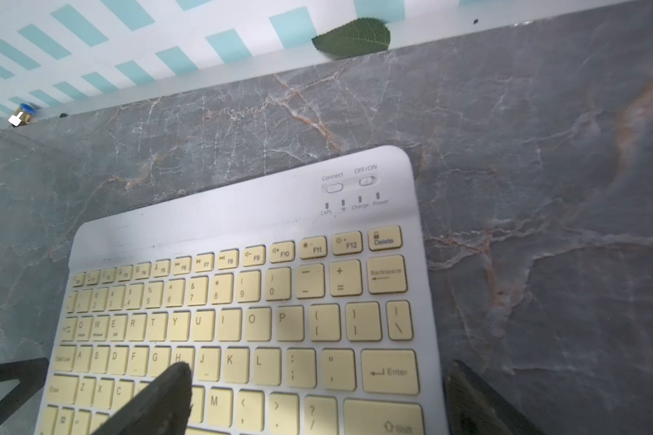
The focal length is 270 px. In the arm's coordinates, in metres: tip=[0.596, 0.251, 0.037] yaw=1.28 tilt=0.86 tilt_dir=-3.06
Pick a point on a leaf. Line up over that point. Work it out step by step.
Leaf: pixel (352, 36)
Spot straight below the gripper: (333, 376)
Offset right in the image: about 0.010 m
Offset up in the image: about 0.191 m
Image right, in the arm's axes = (cos(yaw), sin(yaw)) = (cos(1.28), sin(1.28)) = (0.287, 0.958)
Image up, in the arm's axes = (-sin(yaw), cos(yaw)) = (-0.958, 0.287)
Move = offset right * image right + offset up * image up = 0.010 * (0.287, 0.958) + 0.191 * (-0.958, 0.287) = (-0.180, 0.064) m
Goal = tip + move = (0.596, 0.251) + (-0.180, 0.064) = (0.416, 0.315) m
Length of the move = sqrt((-0.180)^2 + 0.064^2) = 0.191 m
Lined up before the move (within 0.02 m)? 0.191 >= 0.02, so no
